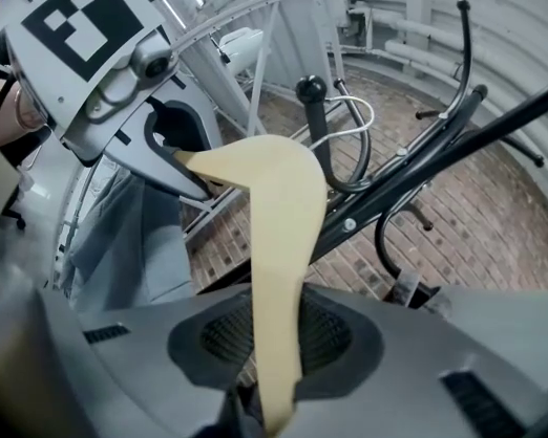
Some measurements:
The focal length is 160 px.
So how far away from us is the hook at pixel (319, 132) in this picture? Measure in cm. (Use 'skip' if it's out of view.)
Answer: Approximately 10.7 cm.
